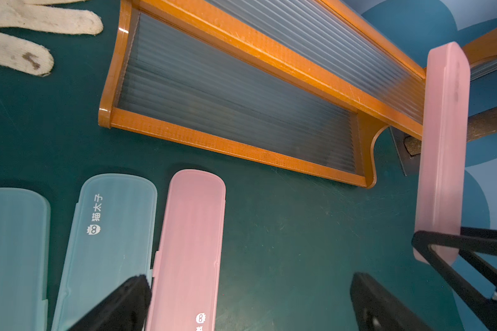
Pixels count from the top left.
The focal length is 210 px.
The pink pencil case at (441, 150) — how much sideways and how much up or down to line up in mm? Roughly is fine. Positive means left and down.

(-186, -1)

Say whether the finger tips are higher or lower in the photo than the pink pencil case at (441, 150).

lower

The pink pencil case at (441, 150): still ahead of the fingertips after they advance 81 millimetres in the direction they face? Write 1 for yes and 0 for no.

1

